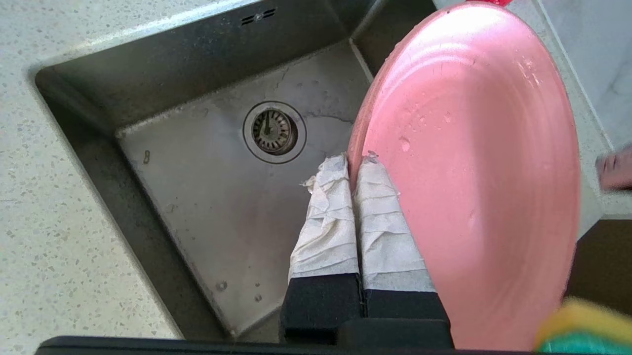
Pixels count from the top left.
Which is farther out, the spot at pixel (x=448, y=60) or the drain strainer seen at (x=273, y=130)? The drain strainer seen at (x=273, y=130).
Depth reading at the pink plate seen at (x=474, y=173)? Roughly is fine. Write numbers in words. Twenty centimetres.
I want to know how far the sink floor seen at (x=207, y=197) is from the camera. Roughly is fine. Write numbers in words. Fifty-four centimetres.
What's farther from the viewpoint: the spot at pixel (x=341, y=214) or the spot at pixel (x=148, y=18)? The spot at pixel (x=148, y=18).
